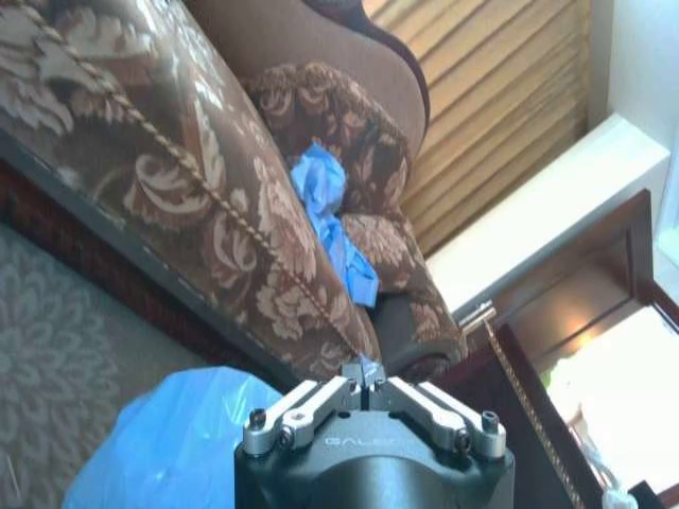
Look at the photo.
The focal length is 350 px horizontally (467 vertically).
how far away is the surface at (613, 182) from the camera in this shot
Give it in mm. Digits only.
2292
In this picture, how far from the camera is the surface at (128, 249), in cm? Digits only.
75.8
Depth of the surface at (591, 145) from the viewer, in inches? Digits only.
98.9
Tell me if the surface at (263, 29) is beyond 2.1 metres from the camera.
No
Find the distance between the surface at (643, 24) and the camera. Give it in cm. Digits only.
213.5
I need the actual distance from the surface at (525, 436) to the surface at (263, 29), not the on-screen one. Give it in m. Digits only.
1.329
